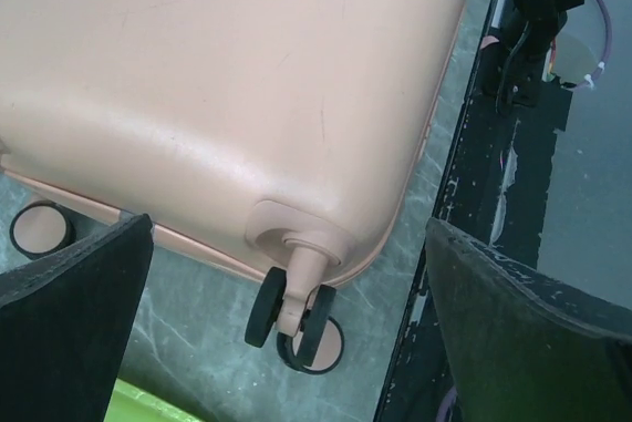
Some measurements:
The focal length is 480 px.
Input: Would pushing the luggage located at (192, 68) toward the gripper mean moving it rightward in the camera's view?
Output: Yes.
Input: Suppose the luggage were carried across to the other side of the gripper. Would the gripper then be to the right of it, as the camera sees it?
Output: No.
